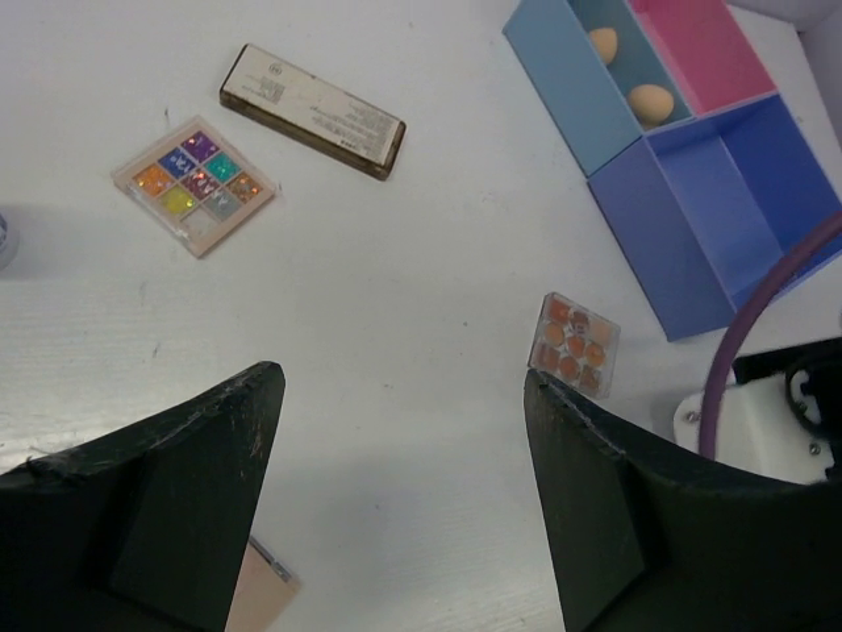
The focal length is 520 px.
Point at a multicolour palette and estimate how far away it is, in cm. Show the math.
Pixel: (191, 178)
Endpoints: (153, 146), (238, 224)
Size in pixels = sqrt((238 - 153)^2 + (224 - 146)^2) = 115 px
Actual size ≈ 7.2 cm
Distance = focal length * actual size / size in pixels = 520 * 7.2 / 115 = 32.6 cm
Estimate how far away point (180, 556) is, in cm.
9.1
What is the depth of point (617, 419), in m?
0.103
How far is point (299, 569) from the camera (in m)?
0.298
